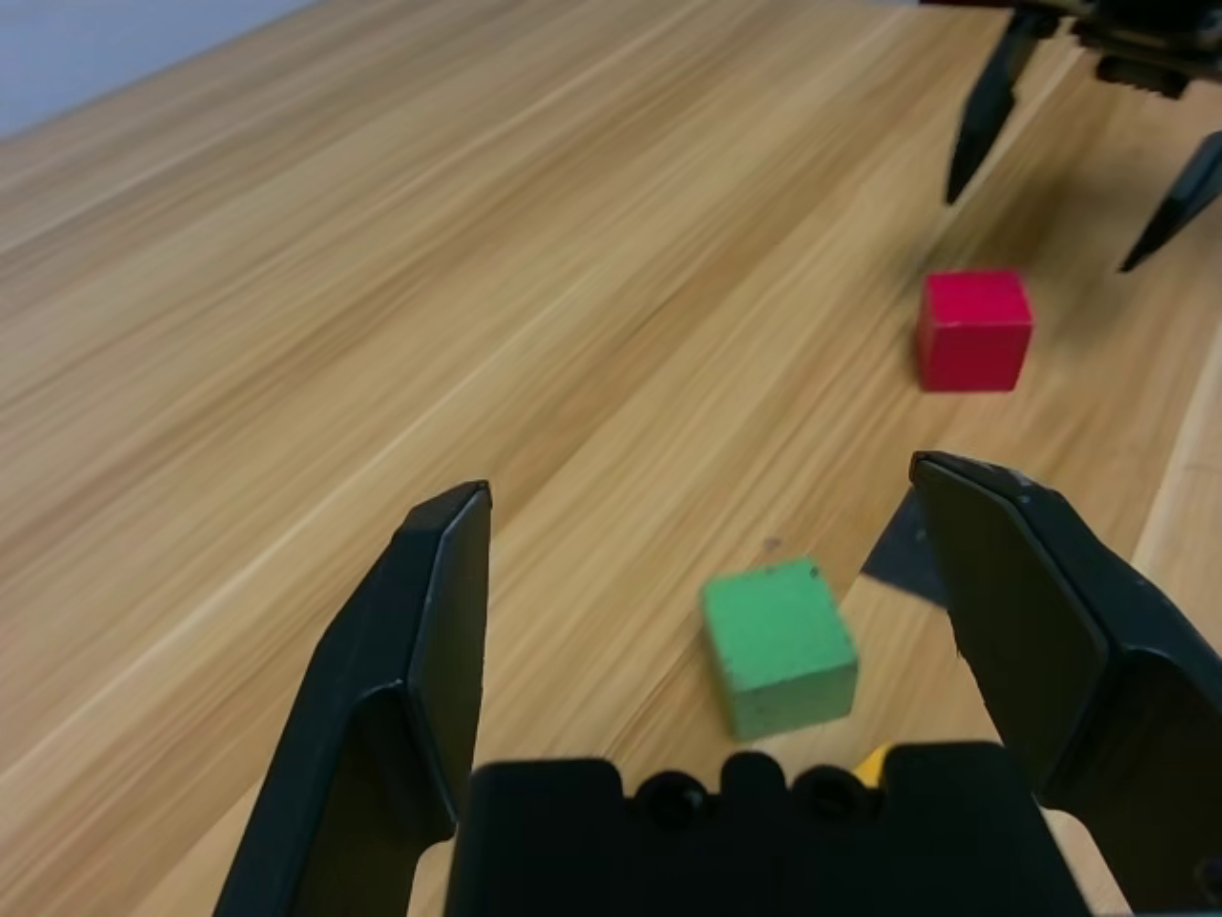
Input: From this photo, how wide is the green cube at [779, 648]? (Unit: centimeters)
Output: 4
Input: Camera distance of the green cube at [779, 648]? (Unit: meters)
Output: 0.23
